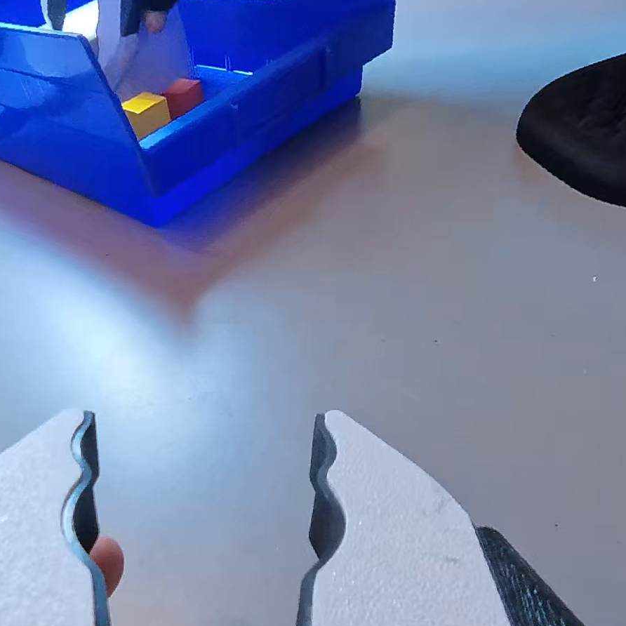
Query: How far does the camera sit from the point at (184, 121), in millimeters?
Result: approx. 324 mm
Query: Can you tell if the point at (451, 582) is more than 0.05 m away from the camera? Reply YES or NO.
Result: YES
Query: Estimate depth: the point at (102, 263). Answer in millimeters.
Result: approx. 325 mm
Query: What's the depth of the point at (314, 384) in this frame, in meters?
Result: approx. 0.237 m
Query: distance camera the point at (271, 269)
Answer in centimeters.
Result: approx. 30.3 cm
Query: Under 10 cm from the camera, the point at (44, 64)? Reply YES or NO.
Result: NO
